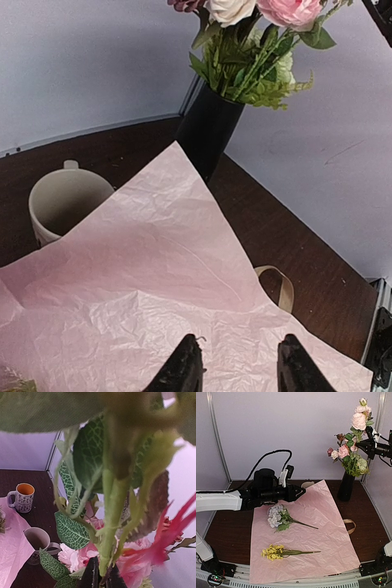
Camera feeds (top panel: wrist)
(1) The gripper needs to line up with the cream mug near [62, 200]; what side-to-side move does that take? Answer in a sentence.
Solution: Lining my fingers up with the cream mug near [62, 200] takes a sideways move of 192 millimeters to the left.
(2) Would you say the black vase near [208, 131] is left or right of the gripper? Answer in a sentence.
Solution: In this image, the black vase near [208, 131] sits on the gripper's left.
(3) Estimate how much forward motion is left before the fingertips draw even with the cream mug near [62, 200]. Answer in a sentence.
Solution: Moving straight along its axis, the tool tip reaches the level of the cream mug near [62, 200] after 172 millimeters.
(4) What's the left-right separation from the fingertips to the beige ribbon near [277, 286]? Answer in a sentence.
Solution: Laterally, the beige ribbon near [277, 286] lies away from the gripper tips by 68 millimeters to the right.
(5) Ignoring left-right and up-down, how far ahead of the fingers along the approach axis is the black vase near [208, 131]? Answer in a sentence.
Solution: Along the gripper's pointing direction, the black vase near [208, 131] lies ahead of the fingertips by 352 millimeters.
